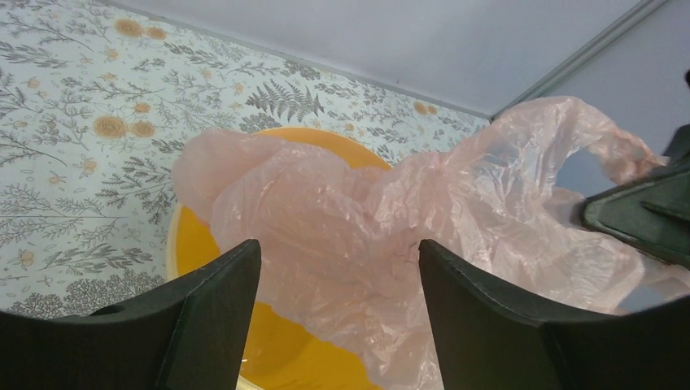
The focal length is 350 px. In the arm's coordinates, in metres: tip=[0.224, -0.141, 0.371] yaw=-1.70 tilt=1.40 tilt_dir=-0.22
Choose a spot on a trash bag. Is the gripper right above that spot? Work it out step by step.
Trash bag: pixel (338, 219)
Spot straight below the gripper: (324, 255)
Gap right in the picture: about 0.001 m
Gap up in the picture: about 0.013 m
Picture right, in the arm's axes = (cos(yaw), sin(yaw)) = (cos(-1.70), sin(-1.70)) = (-0.129, -0.992)
Picture up, in the arm's axes = (-sin(yaw), cos(yaw)) = (0.992, -0.129)
Move = gap right * picture right + gap up * picture up = 0.001 * (-0.129, -0.992) + 0.013 * (0.992, -0.129) = (0.013, -0.003) m
New position = tip + move = (0.224, -0.141) + (0.013, -0.003) = (0.237, -0.144) m
Length of the move = sqrt(0.013^2 + (-0.003)^2) = 0.013 m
Lined up (within 0.02 m)? 0.013 < 0.02, so yes
